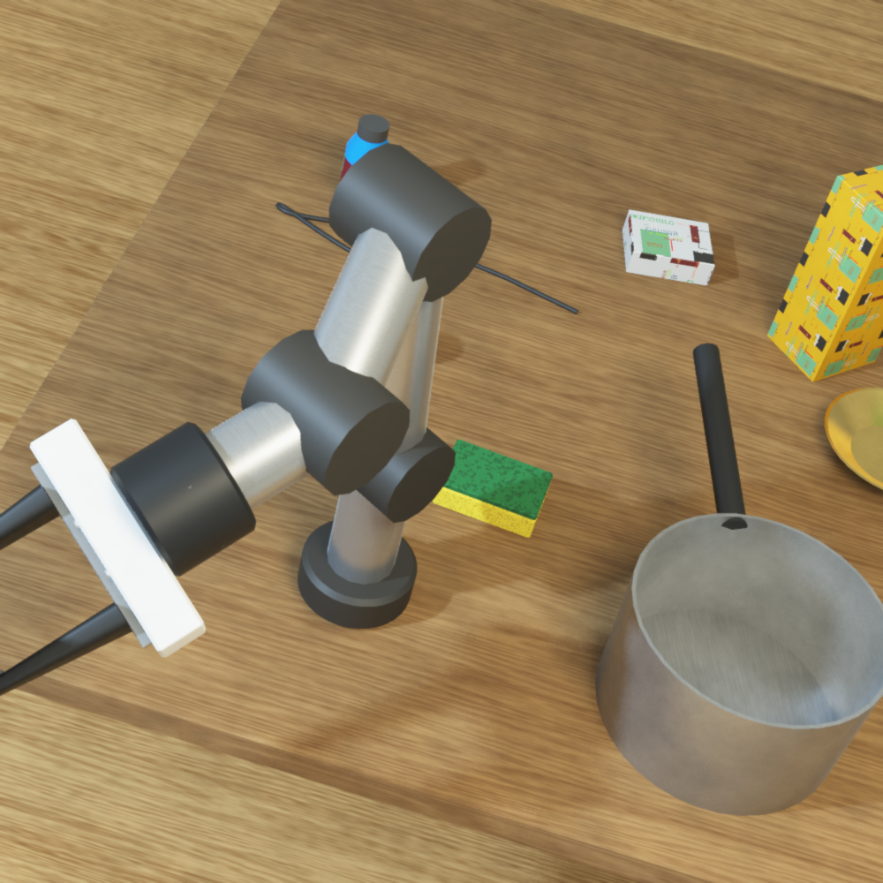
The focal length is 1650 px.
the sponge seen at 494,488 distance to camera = 1.37 metres
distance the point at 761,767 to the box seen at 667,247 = 0.65 metres
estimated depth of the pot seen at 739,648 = 1.33 metres
